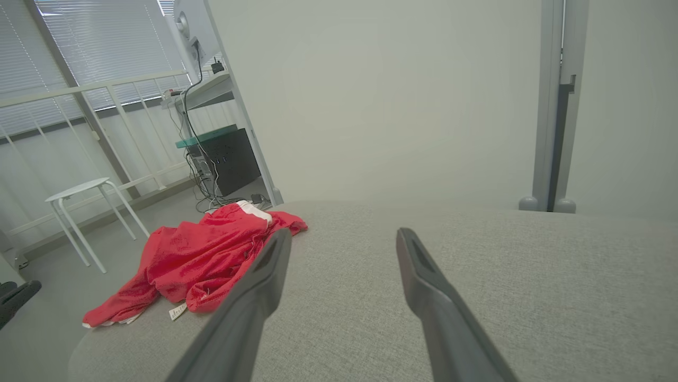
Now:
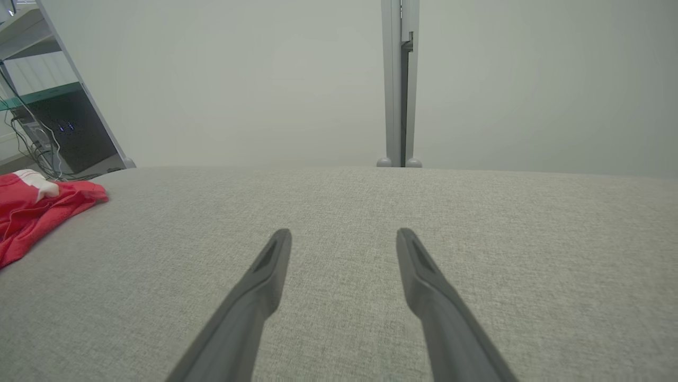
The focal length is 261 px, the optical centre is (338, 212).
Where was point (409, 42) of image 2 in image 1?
[570, 85]
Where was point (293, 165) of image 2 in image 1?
[423, 200]
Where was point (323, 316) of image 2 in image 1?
[582, 362]
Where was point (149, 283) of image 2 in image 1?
[390, 307]
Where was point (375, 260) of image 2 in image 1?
[612, 316]
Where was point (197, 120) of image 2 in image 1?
[338, 159]
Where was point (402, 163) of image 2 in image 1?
[551, 203]
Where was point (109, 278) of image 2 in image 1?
[352, 298]
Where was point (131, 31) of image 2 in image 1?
[296, 90]
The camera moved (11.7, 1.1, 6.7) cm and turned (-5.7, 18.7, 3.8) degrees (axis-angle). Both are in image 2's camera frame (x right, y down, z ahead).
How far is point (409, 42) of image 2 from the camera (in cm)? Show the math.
Match in image 1: (570, 85)
Lens distortion: too large to triangulate
Estimated depth ≈ 51.4 cm
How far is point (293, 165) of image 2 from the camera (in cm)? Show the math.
Match in image 1: (423, 200)
Lens distortion: small
With the camera's turn undone = (423, 200) rotated by (5.7, -18.7, -3.8) degrees = (334, 172)
Disparity in x = 334 - 293 = 41 px
Pixels from centre = 334 - 338 = -4 px
Depth = (focal length · move right - pixels from centre · move ahead) / disparity = (261 · 11.7 - (-4) · 6.7) / 41 = (3053.7 - (-26.8)) / 41 = 3080.5 / 41 = 75.1 cm
